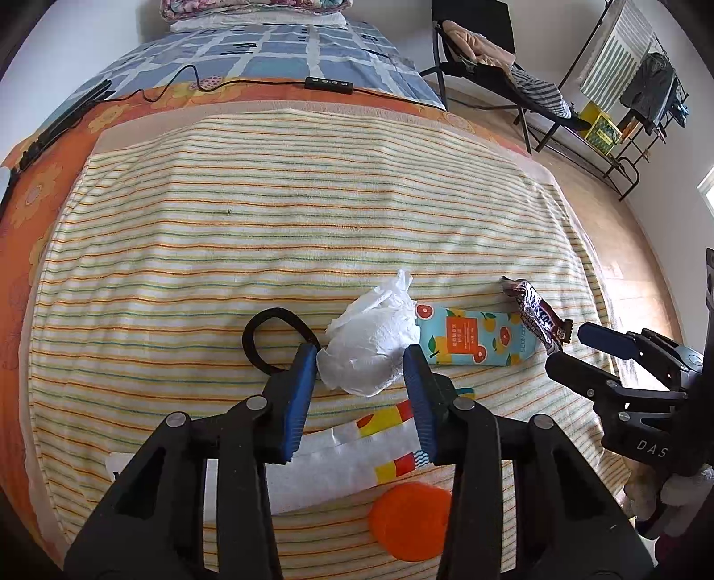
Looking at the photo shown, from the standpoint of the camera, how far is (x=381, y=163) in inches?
8.63

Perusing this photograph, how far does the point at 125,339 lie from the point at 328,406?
0.120 metres

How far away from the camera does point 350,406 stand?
0.428 ft

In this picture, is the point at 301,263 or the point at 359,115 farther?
the point at 359,115

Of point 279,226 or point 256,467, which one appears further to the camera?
point 279,226

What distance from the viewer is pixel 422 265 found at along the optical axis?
0.183m

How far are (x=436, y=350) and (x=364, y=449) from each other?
7.0 centimetres

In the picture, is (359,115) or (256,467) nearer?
(256,467)

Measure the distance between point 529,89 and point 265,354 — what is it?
1.046 m

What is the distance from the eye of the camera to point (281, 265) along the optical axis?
0.511ft

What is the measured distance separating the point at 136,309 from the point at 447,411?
0.528ft

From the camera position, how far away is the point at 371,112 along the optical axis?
0.260m

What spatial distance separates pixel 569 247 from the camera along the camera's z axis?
0.263 metres

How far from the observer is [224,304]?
0.447 ft

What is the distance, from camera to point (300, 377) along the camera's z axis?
0.293 ft

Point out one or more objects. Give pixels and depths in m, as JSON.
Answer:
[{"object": "crumpled white tissue", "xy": [373, 344], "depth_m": 0.110}]

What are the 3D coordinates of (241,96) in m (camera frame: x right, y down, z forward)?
(-0.145, -0.230, 0.263)

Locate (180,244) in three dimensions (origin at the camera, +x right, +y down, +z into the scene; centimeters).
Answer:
(-10.9, -2.2, 14.3)
